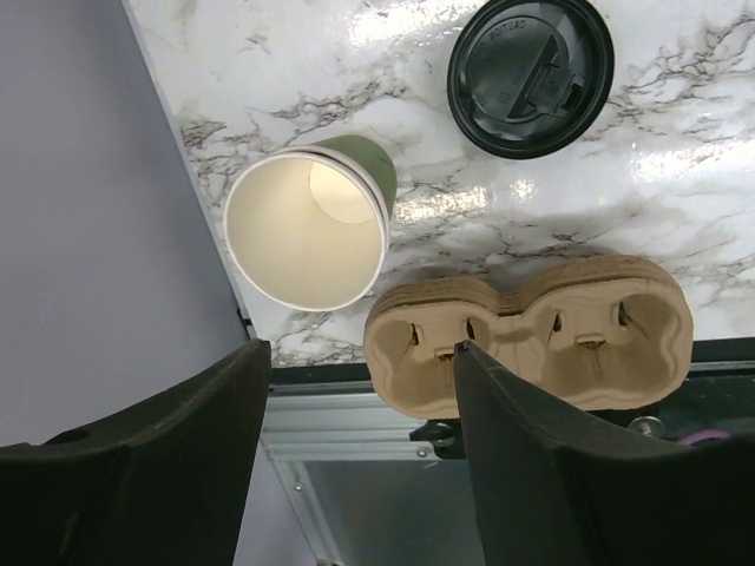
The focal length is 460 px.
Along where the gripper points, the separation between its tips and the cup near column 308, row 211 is 7.0 in.
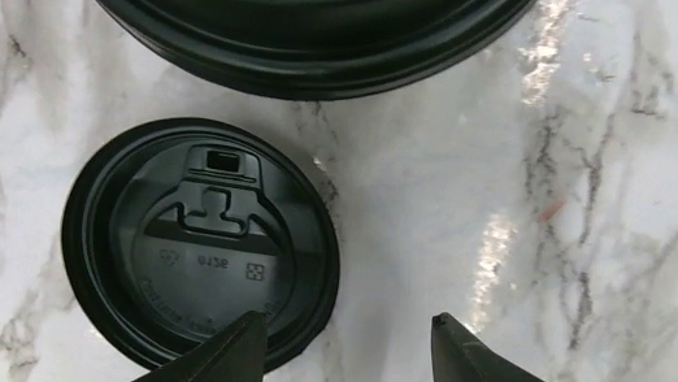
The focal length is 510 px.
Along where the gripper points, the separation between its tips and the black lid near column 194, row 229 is 1.6 in.
